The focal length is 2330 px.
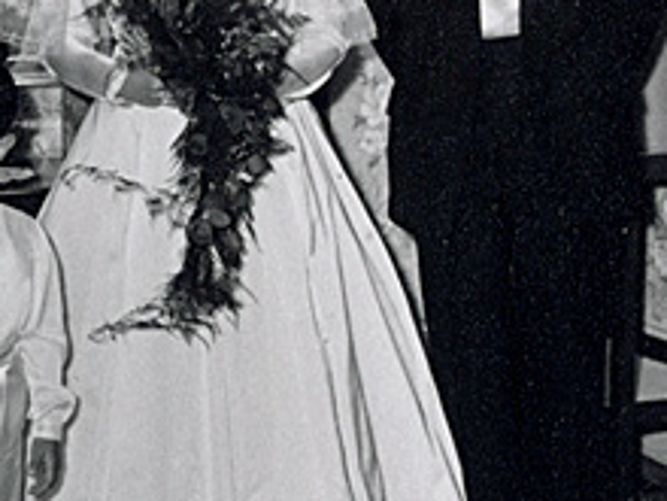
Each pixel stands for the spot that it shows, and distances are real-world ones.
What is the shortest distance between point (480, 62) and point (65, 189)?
76cm

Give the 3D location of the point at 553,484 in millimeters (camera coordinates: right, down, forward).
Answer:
(400, 426, 4303)

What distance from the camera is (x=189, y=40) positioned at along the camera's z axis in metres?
3.84

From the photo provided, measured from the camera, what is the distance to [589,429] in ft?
14.1

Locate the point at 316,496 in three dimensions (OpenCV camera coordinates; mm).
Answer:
(-29, 424, 4042)

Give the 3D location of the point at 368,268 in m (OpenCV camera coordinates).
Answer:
(0.06, 0.03, 4.15)

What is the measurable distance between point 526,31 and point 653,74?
94 cm

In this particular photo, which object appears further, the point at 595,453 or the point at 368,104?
the point at 368,104

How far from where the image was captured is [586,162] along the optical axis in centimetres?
414

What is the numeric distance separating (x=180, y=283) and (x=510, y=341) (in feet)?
2.13

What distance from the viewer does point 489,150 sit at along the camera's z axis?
13.5ft

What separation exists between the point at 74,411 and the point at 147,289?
13.3 inches

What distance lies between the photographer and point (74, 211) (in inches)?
160

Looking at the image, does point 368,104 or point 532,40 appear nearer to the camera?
point 532,40

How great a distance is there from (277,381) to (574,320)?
56 centimetres

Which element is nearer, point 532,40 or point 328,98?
point 532,40

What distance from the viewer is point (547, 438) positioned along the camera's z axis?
14.1ft

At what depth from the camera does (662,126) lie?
4940 millimetres

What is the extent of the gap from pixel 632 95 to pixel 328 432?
0.83 metres

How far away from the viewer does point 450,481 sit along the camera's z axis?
4195 millimetres

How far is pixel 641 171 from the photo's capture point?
14.4ft
